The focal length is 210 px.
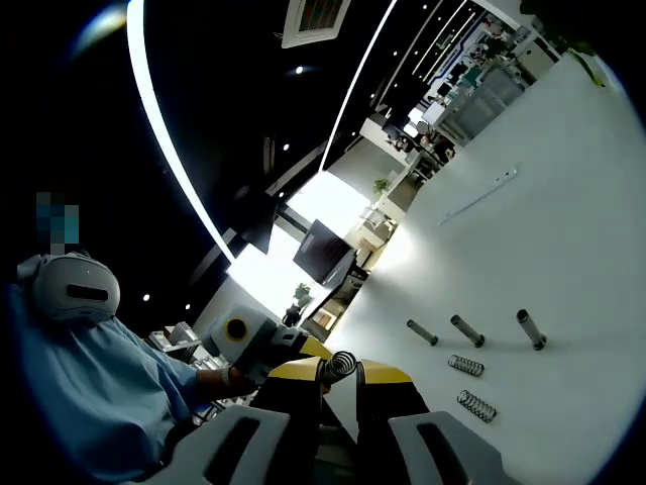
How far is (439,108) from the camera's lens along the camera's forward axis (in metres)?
1.943

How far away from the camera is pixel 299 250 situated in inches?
47.29

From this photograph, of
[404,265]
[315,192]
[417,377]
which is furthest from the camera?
[315,192]

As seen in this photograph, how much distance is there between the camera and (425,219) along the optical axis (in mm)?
734

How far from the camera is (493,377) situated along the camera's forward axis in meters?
0.149

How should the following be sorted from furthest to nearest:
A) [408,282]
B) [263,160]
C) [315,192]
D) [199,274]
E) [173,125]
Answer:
[315,192]
[199,274]
[263,160]
[173,125]
[408,282]

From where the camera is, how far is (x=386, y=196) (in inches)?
146.62

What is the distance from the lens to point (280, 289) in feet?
14.239

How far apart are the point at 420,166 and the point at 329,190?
85.15 inches

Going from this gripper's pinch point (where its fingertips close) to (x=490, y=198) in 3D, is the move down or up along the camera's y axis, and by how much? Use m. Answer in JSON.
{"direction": "up", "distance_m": 0.194}

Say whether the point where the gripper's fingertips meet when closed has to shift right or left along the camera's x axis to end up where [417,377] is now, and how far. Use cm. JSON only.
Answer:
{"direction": "right", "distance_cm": 11.9}

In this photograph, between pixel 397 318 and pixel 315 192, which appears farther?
pixel 315 192

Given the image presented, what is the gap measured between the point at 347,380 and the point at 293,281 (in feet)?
13.295

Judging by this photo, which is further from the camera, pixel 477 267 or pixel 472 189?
pixel 472 189

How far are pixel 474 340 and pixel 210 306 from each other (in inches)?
195.49

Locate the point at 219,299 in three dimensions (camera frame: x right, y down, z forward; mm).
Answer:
(-2478, 924, 4166)

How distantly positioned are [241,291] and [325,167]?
351.8 centimetres

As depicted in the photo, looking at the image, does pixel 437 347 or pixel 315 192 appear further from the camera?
pixel 315 192

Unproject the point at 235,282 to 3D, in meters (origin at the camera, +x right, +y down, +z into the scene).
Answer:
(-2.086, 0.539, 4.257)

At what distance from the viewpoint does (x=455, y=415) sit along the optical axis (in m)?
0.153

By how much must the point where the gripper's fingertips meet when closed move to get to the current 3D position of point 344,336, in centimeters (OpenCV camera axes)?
(3.5, 20.0, 54.6)

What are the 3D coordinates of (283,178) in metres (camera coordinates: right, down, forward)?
(-0.988, -1.572, 3.985)

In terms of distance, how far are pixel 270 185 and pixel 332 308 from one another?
2646 mm

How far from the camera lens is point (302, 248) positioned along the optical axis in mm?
1181

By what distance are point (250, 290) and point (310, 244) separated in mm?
3614

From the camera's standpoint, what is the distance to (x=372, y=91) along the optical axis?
379.9 cm

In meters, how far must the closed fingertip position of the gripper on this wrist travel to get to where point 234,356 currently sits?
0.149
